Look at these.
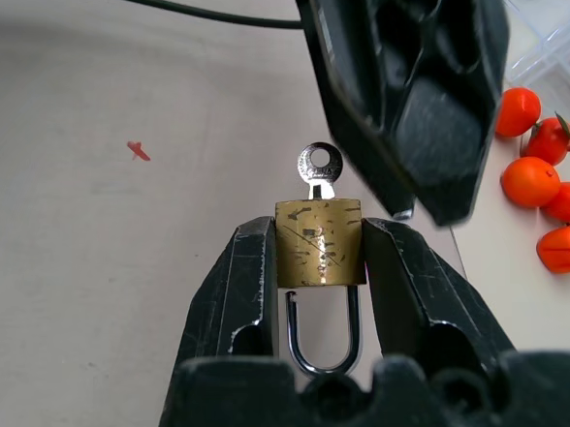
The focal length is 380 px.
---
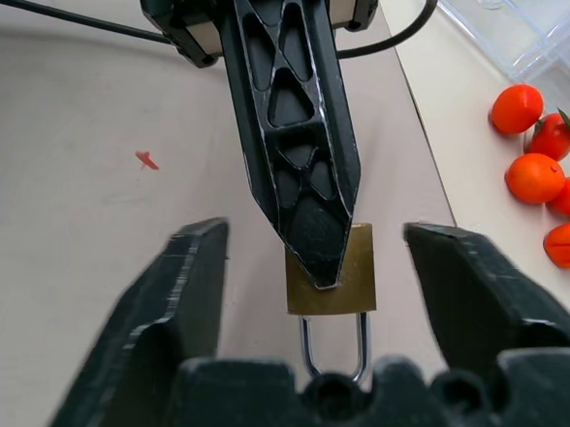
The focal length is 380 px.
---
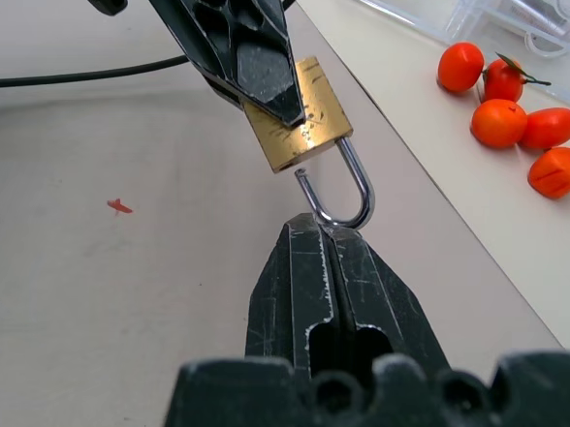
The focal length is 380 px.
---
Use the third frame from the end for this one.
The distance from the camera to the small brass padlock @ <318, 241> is 3.9in.
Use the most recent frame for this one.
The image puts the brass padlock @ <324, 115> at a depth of 4.2in.
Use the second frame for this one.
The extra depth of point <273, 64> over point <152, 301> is 1.0in.
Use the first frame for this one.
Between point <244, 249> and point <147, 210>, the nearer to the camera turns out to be point <244, 249>.
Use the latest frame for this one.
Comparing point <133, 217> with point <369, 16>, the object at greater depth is point <369, 16>.
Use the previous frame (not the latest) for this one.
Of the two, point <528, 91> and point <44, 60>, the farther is point <528, 91>.
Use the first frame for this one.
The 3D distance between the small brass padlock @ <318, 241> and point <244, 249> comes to 1.0in.
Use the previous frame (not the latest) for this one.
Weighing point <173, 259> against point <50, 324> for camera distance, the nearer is point <173, 259>.
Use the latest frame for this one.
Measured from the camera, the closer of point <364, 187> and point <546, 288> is point <364, 187>.
